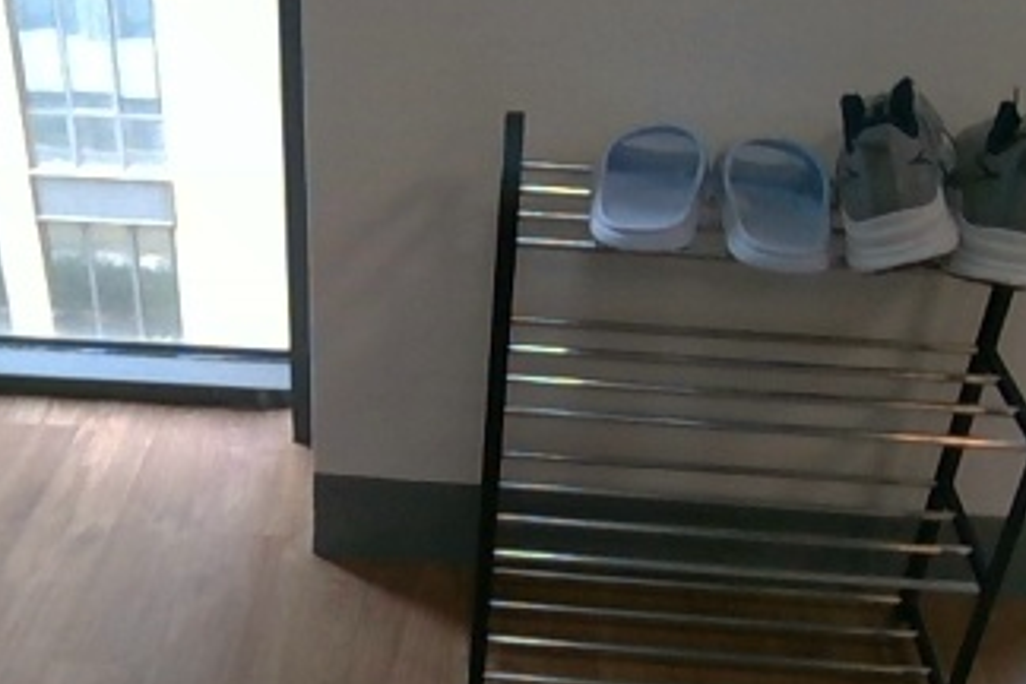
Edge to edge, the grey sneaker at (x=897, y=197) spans 8.1 cm.
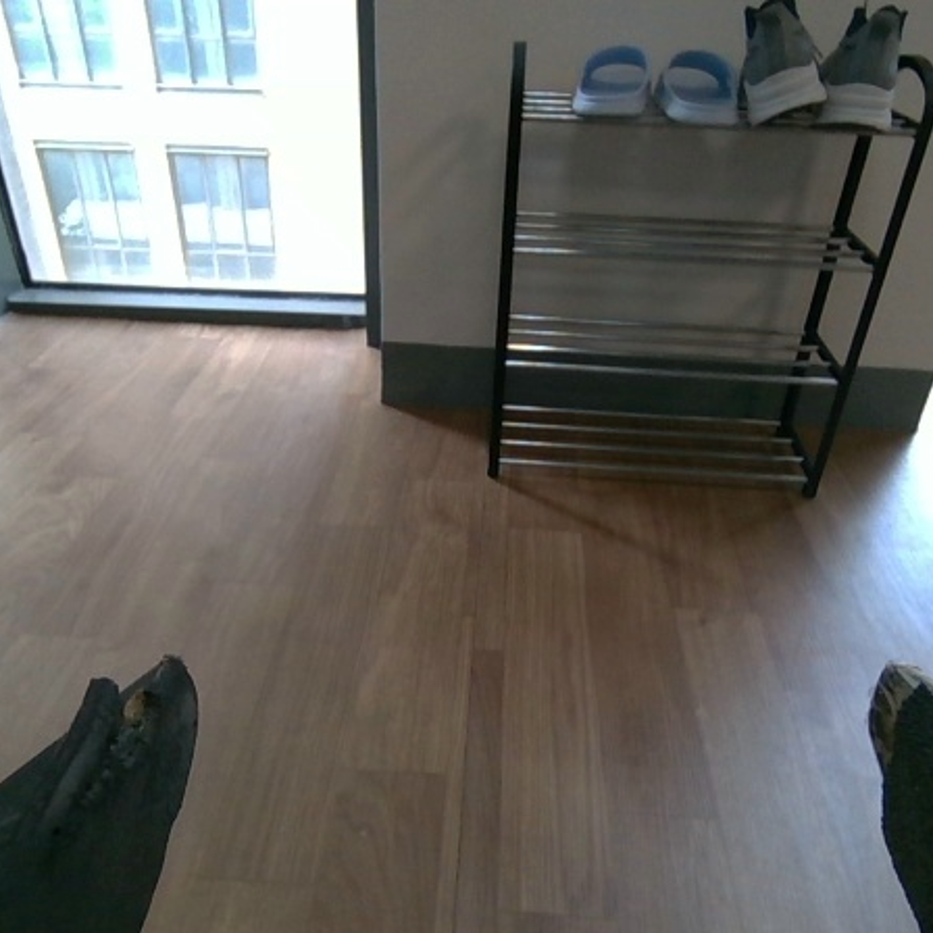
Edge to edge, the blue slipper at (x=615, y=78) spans 7.7 cm.
